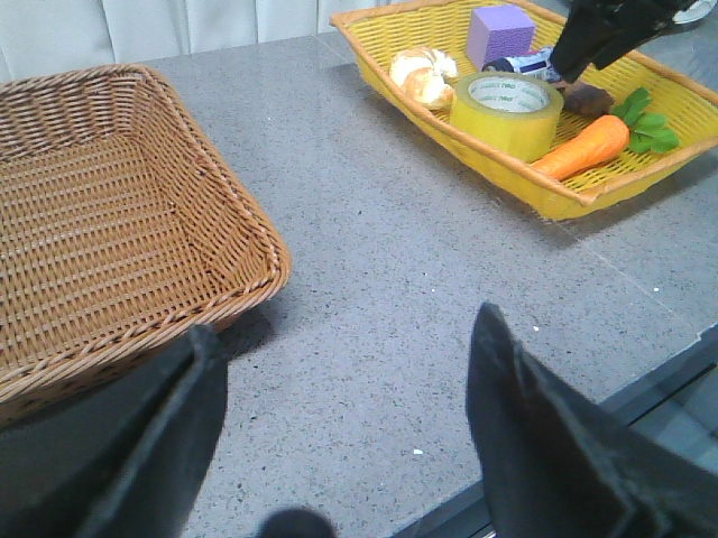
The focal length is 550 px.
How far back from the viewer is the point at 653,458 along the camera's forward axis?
7.1 centimetres

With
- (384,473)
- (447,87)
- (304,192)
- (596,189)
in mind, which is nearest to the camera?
(384,473)

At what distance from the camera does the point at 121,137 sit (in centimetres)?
54.1

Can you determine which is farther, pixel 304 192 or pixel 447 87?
pixel 447 87

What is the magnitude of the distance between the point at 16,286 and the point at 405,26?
0.522 m

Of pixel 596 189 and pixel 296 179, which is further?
pixel 296 179

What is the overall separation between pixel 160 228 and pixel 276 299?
0.116 metres

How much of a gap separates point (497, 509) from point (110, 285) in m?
0.361

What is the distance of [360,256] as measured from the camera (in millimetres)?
456

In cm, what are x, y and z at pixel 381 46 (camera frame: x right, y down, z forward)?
(2.7, -24.4, 68.2)

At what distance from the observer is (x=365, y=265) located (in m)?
0.448

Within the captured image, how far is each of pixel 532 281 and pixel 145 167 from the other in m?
0.357

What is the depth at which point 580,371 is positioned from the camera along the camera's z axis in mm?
382

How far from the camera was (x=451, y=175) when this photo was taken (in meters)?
0.551

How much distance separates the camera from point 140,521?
0.255 ft

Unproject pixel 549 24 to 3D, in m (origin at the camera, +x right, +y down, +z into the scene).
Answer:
(0.242, -0.281, 0.708)

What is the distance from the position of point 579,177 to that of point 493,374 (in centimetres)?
48.4

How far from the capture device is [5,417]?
0.311 meters

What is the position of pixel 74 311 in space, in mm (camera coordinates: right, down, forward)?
(-194, 46, 377)

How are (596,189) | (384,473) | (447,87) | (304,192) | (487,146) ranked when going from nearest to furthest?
1. (384,473)
2. (596,189)
3. (487,146)
4. (304,192)
5. (447,87)

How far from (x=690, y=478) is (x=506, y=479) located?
1.29 inches

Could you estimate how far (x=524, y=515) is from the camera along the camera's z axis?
0.288ft

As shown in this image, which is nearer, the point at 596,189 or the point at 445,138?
the point at 596,189
